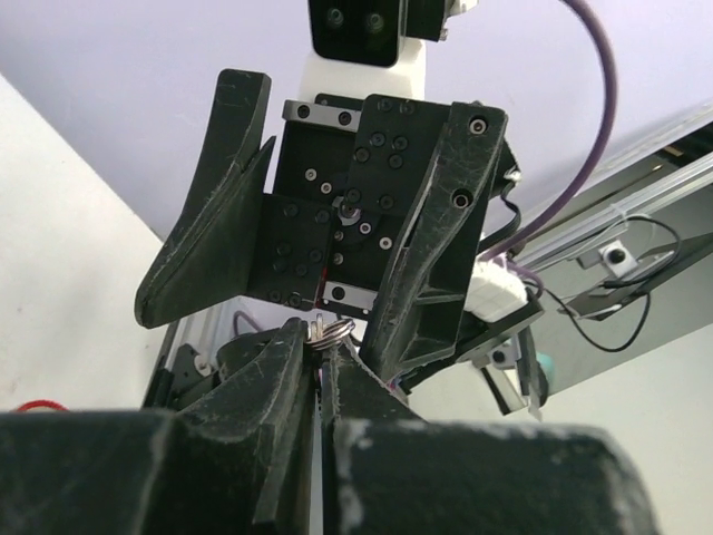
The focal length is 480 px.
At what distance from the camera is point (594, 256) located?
0.797 metres

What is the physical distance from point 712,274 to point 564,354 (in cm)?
88.5

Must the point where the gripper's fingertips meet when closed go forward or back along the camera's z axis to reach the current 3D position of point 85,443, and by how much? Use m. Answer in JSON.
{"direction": "back", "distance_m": 0.117}

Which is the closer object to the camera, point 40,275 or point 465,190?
point 465,190

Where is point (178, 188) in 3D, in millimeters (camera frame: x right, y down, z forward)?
(-265, -117, 706)

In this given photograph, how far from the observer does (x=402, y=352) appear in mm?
178

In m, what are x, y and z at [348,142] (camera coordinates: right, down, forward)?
(-0.004, -0.058, 0.224)

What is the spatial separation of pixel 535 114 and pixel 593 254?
0.803ft

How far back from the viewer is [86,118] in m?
0.635

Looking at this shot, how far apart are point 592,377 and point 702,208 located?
4.369ft

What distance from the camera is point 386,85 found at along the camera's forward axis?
226 mm

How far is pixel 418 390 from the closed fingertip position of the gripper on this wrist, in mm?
2896

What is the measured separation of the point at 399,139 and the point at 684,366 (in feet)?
9.047

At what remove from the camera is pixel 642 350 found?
2.540 m

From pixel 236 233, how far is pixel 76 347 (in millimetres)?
344

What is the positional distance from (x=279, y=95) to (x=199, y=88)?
10.6 cm

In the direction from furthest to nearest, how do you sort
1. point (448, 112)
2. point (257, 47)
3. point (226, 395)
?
1. point (257, 47)
2. point (448, 112)
3. point (226, 395)

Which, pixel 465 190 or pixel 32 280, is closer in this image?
pixel 465 190

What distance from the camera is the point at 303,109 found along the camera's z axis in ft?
0.734

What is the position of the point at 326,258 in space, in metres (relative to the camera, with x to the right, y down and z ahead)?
(-0.014, -0.004, 0.220)

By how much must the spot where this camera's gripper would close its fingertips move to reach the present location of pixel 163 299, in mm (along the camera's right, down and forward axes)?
(-50, -9, 3)

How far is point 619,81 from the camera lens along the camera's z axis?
781 millimetres

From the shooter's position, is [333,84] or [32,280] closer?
[333,84]

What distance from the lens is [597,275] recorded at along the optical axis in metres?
0.811

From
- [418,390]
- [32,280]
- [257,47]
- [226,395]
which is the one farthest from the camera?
[418,390]

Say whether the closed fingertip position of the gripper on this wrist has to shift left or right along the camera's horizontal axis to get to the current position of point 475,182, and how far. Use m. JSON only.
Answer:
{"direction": "right", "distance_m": 0.056}

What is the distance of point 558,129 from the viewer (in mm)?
807
